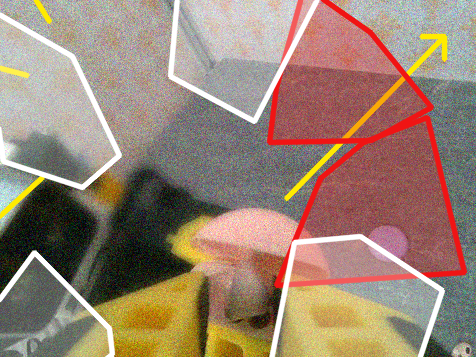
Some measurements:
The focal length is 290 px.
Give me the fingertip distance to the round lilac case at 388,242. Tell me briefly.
352mm from the fingertips.

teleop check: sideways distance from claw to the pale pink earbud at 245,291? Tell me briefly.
1mm to the right, roughly.

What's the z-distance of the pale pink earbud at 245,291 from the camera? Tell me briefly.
Close to 92mm.

